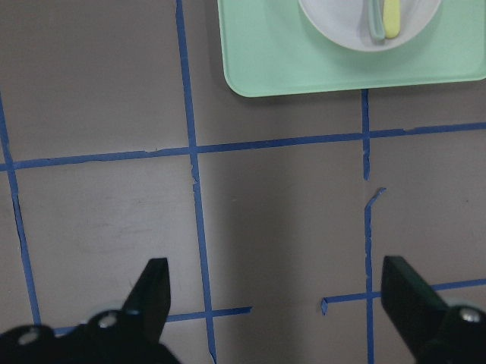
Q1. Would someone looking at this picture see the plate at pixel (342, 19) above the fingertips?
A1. Yes

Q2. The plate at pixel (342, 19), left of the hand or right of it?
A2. Right

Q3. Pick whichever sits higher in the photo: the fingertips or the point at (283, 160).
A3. The point at (283, 160)

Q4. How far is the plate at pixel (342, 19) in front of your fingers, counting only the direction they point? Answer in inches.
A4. ~13.6 inches

